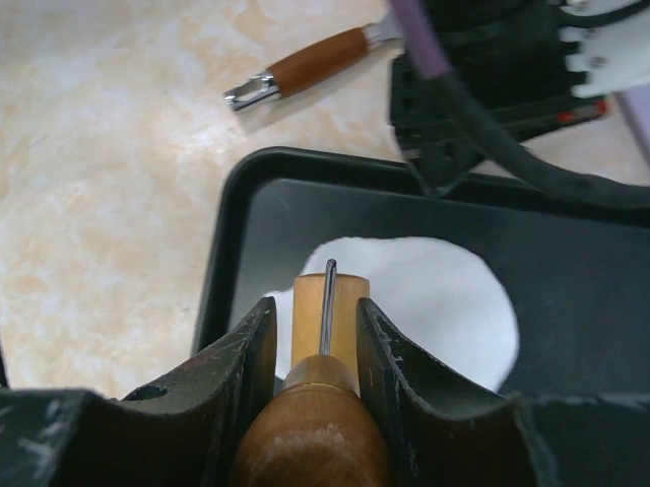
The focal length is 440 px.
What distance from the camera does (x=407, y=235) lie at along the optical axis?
31.4 cm

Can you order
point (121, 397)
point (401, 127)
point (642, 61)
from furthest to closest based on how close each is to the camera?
point (121, 397) > point (401, 127) > point (642, 61)

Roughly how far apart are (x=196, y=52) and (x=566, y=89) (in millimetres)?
268

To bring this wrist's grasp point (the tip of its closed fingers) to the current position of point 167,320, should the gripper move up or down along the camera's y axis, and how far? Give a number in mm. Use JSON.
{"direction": "down", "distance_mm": 32}

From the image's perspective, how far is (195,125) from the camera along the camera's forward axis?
33.1cm

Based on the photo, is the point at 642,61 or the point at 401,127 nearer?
the point at 642,61

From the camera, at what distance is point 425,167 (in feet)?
0.900

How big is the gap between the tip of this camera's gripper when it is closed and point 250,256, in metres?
0.172

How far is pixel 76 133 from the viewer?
13.02 inches

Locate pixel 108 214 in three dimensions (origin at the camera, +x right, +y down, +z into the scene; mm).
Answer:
(-158, -21, 320)

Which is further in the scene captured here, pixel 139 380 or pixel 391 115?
pixel 139 380

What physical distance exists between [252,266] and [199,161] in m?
0.088

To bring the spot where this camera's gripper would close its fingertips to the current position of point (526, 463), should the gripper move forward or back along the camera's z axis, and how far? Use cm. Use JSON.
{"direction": "back", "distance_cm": 11.7}

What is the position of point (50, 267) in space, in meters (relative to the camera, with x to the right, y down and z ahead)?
(-0.197, 0.017, 0.314)

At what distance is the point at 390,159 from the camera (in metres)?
0.324

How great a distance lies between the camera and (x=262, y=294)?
308 mm

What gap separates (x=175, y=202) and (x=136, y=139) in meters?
0.058

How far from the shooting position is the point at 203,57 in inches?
13.38

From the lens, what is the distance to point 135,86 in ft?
1.104

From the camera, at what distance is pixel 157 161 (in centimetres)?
32.6

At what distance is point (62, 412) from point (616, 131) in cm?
39.2

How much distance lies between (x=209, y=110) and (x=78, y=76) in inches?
4.20

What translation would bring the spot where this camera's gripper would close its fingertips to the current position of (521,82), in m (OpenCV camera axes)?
(0.092, -0.095, 0.050)

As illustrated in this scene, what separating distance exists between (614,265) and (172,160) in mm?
331

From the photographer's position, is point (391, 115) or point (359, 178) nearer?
point (391, 115)

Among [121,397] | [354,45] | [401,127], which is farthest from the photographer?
[354,45]

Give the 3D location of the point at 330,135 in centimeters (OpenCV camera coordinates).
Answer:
(0.4, -8.1, 32.9)
